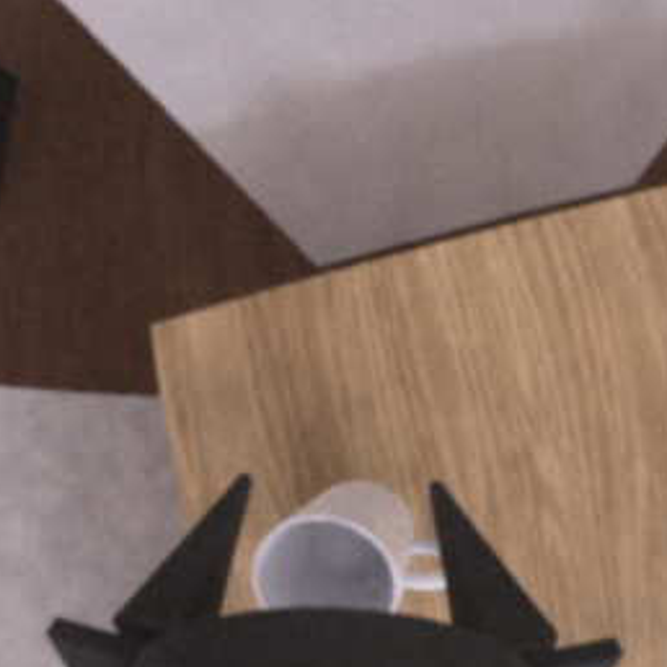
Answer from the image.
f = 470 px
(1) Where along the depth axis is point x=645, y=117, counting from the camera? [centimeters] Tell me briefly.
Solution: Seen from the camera, point x=645, y=117 lies at a depth of 74.6 cm.
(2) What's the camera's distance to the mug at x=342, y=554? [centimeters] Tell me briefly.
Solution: From the viewpoint of this photo, the mug at x=342, y=554 is 33.2 cm away.
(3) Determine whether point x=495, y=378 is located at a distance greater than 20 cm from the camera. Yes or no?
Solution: Yes
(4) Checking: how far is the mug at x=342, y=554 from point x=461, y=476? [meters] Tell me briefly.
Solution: The estimated distance from point x=461, y=476 to the mug at x=342, y=554 is 0.106 m.
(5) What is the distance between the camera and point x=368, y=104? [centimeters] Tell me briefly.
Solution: Seen from the camera, point x=368, y=104 lies at a depth of 62.4 cm.
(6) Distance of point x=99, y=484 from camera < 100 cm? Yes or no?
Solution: Yes
